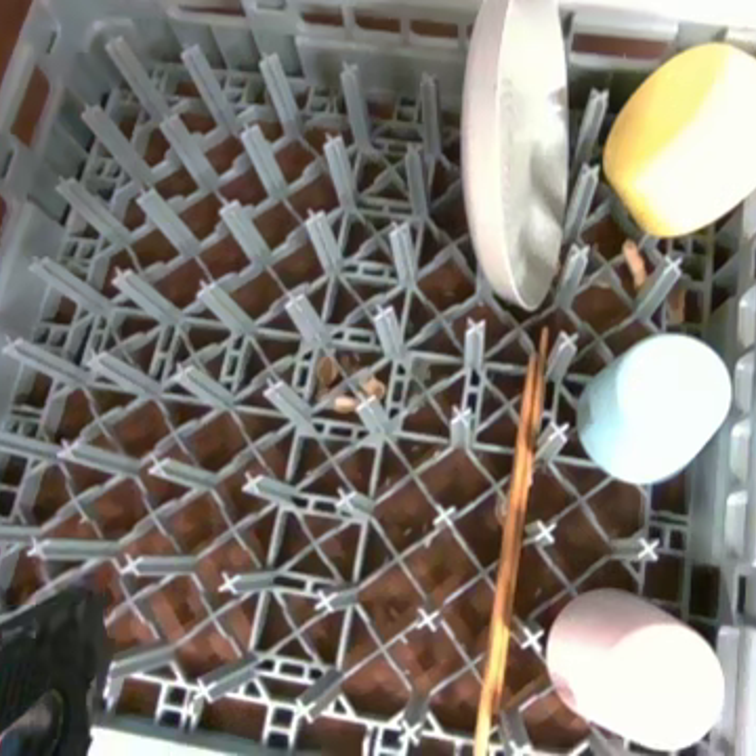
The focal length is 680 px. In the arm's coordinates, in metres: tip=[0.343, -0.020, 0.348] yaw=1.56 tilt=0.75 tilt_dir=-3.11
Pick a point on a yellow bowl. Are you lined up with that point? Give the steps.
Yellow bowl: pixel (700, 137)
Spot straight below the gripper: (456, 594)
Offset right in the picture ≈ 0.136 m
Offset up in the picture ≈ 0.247 m
Picture right, in the arm's axes = (cos(yaw), sin(yaw)) = (cos(1.56), sin(1.56)) = (0.011, 1.000)
Picture up, in the arm's axes = (-sin(yaw), cos(yaw)) = (-1.000, 0.011)
Move = offset right × picture right + offset up × picture up = 0.136 × (0.011, 1.000) + 0.247 × (-1.000, 0.011) = (-0.246, 0.139) m
Target = tip + move = (0.343, -0.020) + (-0.246, 0.139) = (0.097, 0.119) m
Distance to move = √((-0.246)² + 0.139²) = 0.283 m
Lined up (within 0.02 m)? 0.283 ≥ 0.02, so no
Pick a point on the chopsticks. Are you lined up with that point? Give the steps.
Chopsticks: pixel (513, 526)
Spot straight below the gripper: (456, 594)
Offset right in the picture ≈ 0.035 m
Offset up in the picture ≈ 0.041 m
Picture right, in the arm's axes = (cos(yaw), sin(yaw)) = (cos(1.56), sin(1.56)) = (0.011, 1.000)
Picture up, in the arm's axes = (-sin(yaw), cos(yaw)) = (-1.000, 0.011)
Move = offset right × picture right + offset up × picture up = 0.035 × (0.011, 1.000) + 0.041 × (-1.000, 0.011) = (-0.041, 0.035) m
Target = tip + move = (0.343, -0.020) + (-0.041, 0.035) = (0.302, 0.015) m
Distance to move = √((-0.041)² + 0.035²) = 0.054 m
Lined up (within 0.02 m)? 0.054 ≥ 0.02, so no
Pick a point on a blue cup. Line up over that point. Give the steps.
Blue cup: pixel (656, 406)
Spot straight below the gripper: (456, 594)
Offset right in the picture ≈ 0.100 m
Offset up in the picture ≈ 0.092 m
Picture right, in the arm's axes = (cos(yaw), sin(yaw)) = (cos(1.56), sin(1.56)) = (0.011, 1.000)
Picture up, in the arm's axes = (-sin(yaw), cos(yaw)) = (-1.000, 0.011)
Move = offset right × picture right + offset up × picture up = 0.100 × (0.011, 1.000) + 0.092 × (-1.000, 0.011) = (-0.091, 0.101) m
Target = tip + move = (0.343, -0.020) + (-0.091, 0.101) = (0.252, 0.081) m
Distance to move = √((-0.091)² + 0.101²) = 0.136 m
Lined up before the move (within 0.02 m)? 0.136 ≥ 0.02, so no
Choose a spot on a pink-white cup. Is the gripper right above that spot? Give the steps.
Pink-white cup: pixel (637, 666)
Spot straight below the gripper: (456, 594)
Offset right in the picture ≈ 0.086 m
Offset up in the picture ≈ -0.031 m
Picture right, in the arm's axes = (cos(yaw), sin(yaw)) = (cos(1.56), sin(1.56)) = (0.011, 1.000)
Picture up, in the arm's axes = (-sin(yaw), cos(yaw)) = (-1.000, 0.011)
Move = offset right × picture right + offset up × picture up = 0.086 × (0.011, 1.000) + (-0.031) × (-1.000, 0.011) = (0.032, 0.086) m
Target = tip + move = (0.343, -0.020) + (0.032, 0.086) = (0.375, 0.066) m
Distance to move = √(0.032² + 0.086²) = 0.092 m
Lined up (within 0.02 m)? 0.092 ≥ 0.02, so no
